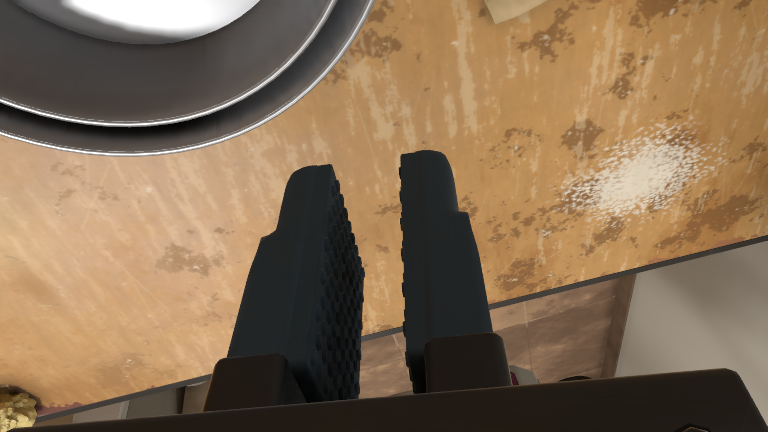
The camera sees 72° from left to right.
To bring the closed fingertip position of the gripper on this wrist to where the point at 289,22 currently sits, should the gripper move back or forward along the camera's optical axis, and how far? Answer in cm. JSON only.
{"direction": "forward", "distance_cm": 10.1}

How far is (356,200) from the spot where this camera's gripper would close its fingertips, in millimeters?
235

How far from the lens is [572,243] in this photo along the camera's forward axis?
1.416 feet

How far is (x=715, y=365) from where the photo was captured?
4.636 ft

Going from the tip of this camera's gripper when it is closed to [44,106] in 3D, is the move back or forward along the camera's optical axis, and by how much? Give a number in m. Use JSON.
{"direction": "forward", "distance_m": 0.090}

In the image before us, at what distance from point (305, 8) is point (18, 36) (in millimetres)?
128

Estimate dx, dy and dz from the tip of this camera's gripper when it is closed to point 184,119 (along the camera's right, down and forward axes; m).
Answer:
(-0.086, -0.043, 0.102)

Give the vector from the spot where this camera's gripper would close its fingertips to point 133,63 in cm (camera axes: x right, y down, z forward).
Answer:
(-11.8, -7.3, 12.1)

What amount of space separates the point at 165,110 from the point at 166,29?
5.2 cm

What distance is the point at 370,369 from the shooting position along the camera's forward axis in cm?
196.5

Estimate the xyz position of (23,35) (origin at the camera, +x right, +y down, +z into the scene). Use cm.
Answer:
(-15.9, -8.0, 23.6)

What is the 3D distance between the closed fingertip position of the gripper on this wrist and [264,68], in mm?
128

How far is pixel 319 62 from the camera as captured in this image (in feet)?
0.751

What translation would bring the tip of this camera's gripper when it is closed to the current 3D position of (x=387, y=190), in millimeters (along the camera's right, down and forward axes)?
(3, -18, 233)

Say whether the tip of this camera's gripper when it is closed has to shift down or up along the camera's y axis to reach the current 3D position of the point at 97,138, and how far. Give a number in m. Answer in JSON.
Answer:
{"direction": "up", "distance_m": 0.035}

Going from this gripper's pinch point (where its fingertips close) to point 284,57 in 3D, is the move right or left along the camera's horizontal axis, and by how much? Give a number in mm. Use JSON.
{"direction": "left", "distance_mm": 41}

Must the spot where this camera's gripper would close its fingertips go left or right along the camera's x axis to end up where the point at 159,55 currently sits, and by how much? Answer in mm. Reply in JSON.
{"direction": "left", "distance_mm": 108}

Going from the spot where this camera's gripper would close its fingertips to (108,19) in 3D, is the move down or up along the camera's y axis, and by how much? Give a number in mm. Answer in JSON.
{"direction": "up", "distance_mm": 94}

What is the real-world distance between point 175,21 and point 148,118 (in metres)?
0.058

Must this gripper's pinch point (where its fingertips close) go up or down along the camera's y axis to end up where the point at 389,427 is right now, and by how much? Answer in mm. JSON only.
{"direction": "down", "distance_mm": 24}
